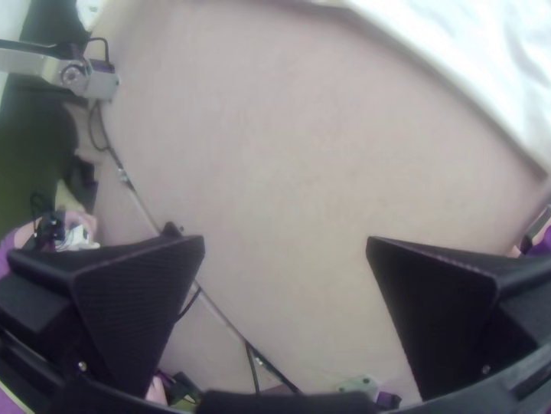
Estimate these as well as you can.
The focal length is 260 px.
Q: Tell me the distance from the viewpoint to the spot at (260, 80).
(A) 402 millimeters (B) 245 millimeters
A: B
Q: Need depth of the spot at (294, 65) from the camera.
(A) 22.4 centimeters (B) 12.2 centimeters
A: A
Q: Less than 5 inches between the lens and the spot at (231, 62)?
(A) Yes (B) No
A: B
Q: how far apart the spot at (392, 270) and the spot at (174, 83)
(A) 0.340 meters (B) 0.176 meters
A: A
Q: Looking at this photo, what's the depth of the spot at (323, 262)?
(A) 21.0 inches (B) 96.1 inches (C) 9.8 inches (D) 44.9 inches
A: C
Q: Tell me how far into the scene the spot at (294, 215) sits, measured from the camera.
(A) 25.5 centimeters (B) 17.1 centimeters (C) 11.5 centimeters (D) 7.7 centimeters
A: A
